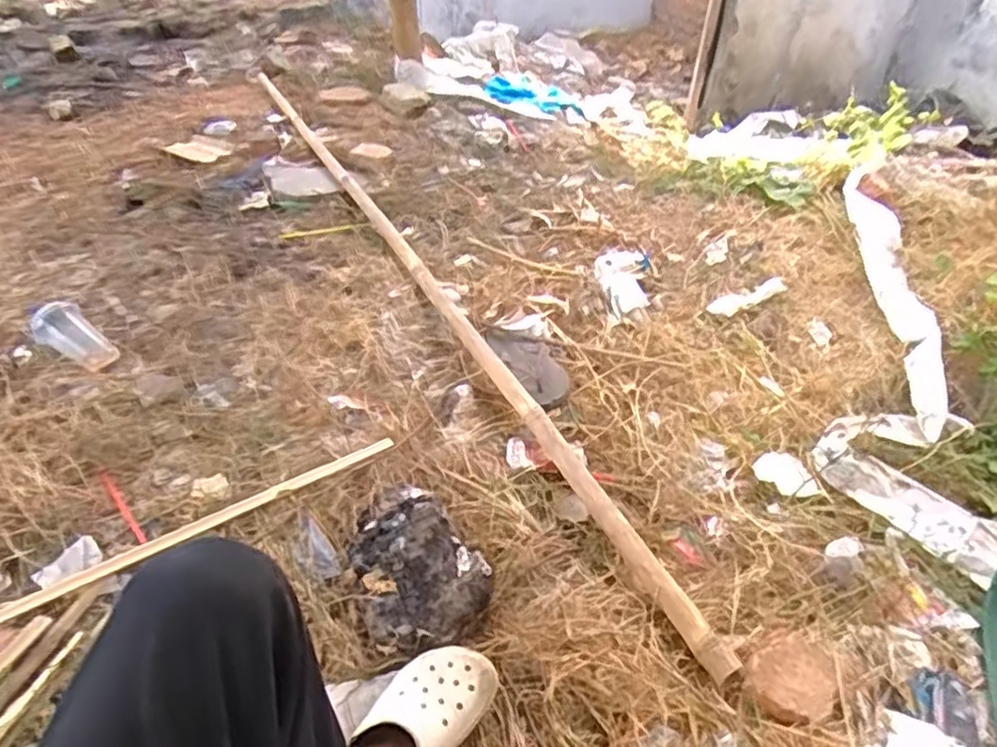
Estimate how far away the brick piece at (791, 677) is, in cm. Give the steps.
Edge pixels: (747, 680), (837, 680)
Physical size ~ 11.0 cm
Apparent size = 837 - 747 = 90 px
Focal length ~ 680 px
Distance = focal length * physical size / apparent size = 680 * 11.0 / 90 = 83.1 cm
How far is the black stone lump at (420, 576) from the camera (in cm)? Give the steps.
Edge pixels: (409, 484), (409, 654)
Physical size ~ 23.0 cm
Apparent size = 654 - 484 = 170 px
Distance = focal length * physical size / apparent size = 680 * 23.0 / 170 = 92.0 cm
